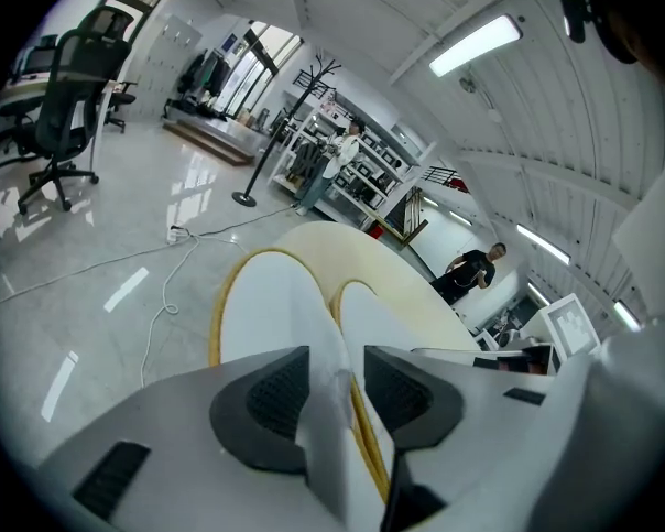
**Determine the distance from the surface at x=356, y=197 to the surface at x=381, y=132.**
4.1 feet

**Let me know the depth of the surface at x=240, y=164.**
7.9 feet

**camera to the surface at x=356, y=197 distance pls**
9.9 feet

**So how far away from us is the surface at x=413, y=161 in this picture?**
8.3 feet

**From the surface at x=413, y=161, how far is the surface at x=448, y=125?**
3.6 feet

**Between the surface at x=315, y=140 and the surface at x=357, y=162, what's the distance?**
2.6 feet

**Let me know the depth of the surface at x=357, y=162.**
8.5 feet

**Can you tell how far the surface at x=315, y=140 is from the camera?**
7.4 feet

